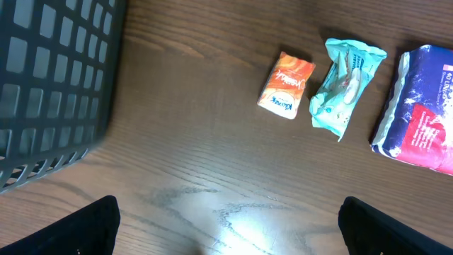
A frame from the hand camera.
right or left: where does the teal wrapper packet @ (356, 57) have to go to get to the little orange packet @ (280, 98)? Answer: left
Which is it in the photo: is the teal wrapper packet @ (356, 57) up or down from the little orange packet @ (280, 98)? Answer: up
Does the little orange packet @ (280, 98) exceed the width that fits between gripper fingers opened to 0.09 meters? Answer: no
